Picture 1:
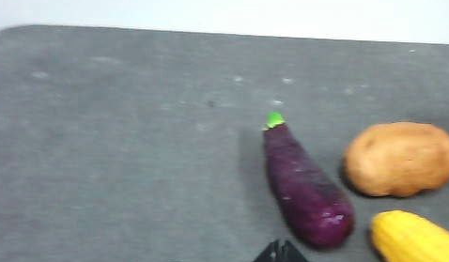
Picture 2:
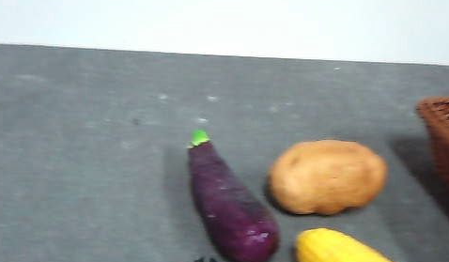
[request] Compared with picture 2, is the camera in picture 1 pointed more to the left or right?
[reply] Left.
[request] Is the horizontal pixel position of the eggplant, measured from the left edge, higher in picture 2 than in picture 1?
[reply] No.
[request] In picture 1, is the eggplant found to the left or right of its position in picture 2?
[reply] Right.
